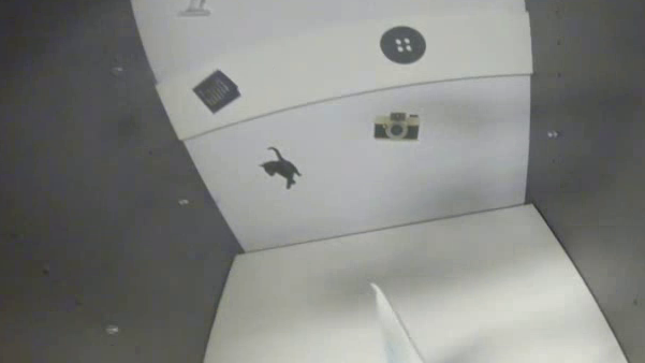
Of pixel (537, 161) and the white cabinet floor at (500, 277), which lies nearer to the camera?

Should be the white cabinet floor at (500, 277).

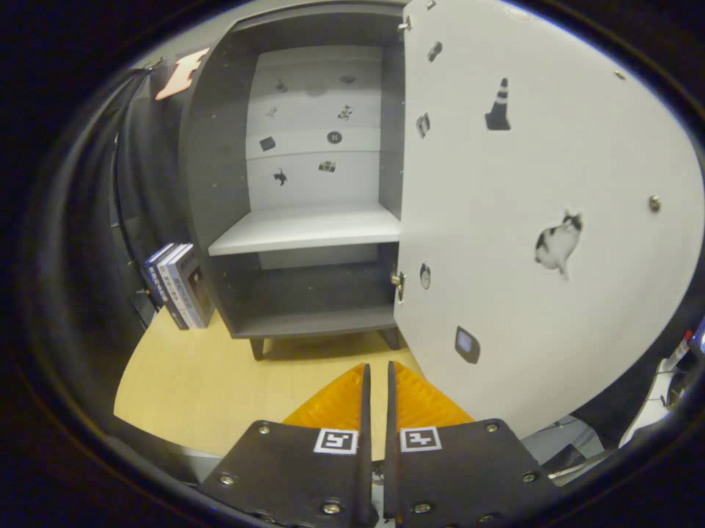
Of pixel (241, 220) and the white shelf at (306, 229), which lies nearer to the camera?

Should be the white shelf at (306, 229).

